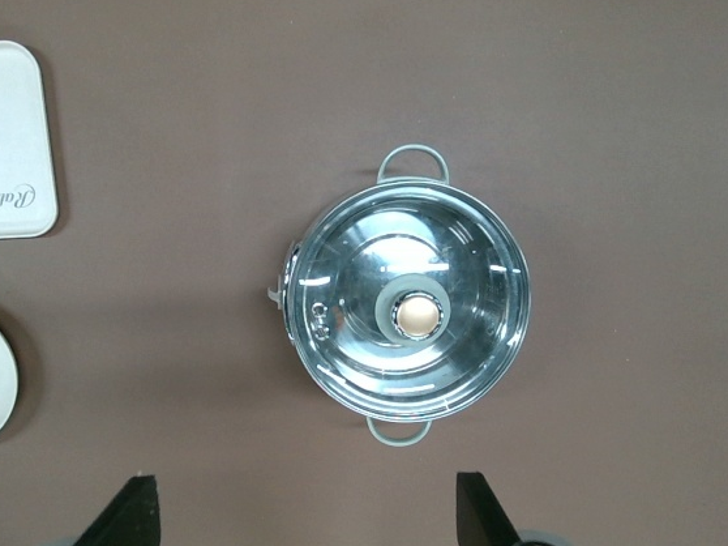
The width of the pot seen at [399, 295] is 10 inches.
